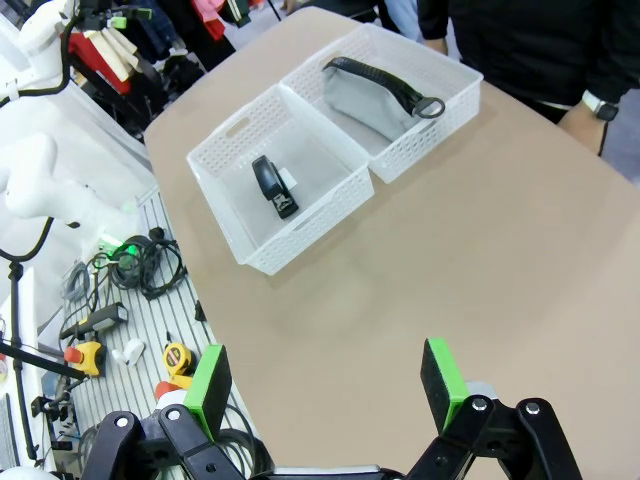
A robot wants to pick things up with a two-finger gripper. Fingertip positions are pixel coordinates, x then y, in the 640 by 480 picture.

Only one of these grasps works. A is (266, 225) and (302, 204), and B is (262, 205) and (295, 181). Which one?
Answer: B

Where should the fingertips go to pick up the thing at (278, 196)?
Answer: [[259, 197], [289, 175]]

